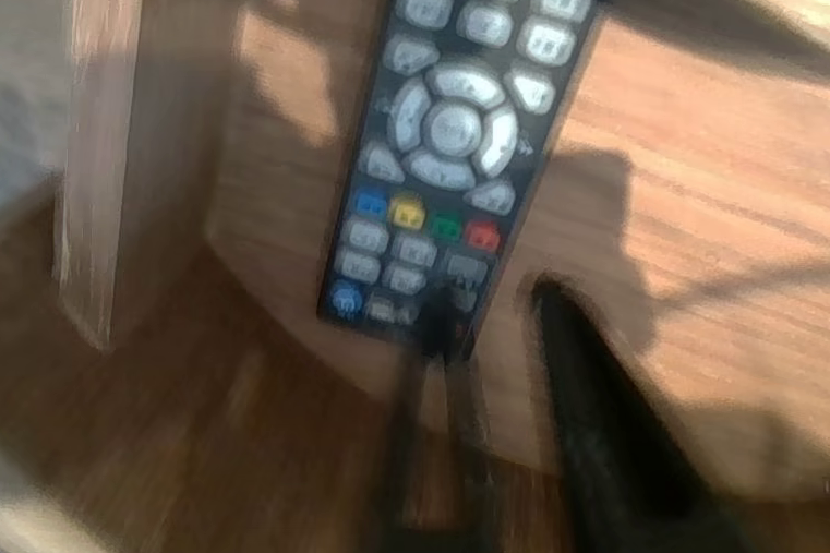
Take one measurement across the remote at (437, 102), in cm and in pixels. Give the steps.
Actual size ≈ 4.6 cm
Opposite edges: (370, 86), (552, 131)
Apparent size = √((552 − 370)² + (131 − 86)²) = 187 px
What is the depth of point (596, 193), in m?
0.191
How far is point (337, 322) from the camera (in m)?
0.210
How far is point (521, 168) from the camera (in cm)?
17.6
